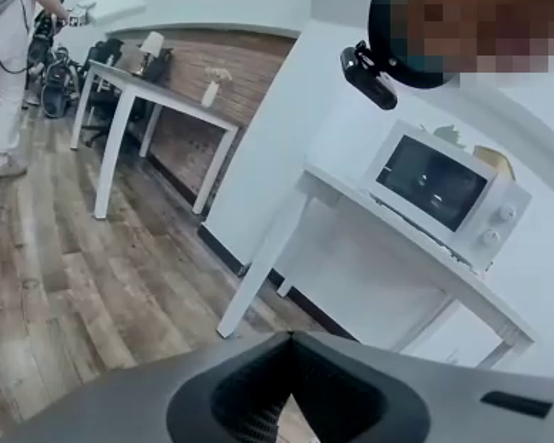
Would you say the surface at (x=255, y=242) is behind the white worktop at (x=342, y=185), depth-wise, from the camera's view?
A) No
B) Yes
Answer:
B
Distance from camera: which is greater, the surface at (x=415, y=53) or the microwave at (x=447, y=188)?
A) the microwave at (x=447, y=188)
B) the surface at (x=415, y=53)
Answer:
A
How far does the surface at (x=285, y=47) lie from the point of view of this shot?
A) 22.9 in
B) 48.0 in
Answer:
B
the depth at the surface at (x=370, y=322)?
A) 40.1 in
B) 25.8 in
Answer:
A
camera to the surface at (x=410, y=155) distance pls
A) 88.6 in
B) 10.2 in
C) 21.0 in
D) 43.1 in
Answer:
C
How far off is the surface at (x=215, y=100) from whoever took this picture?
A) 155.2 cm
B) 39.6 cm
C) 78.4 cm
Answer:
A
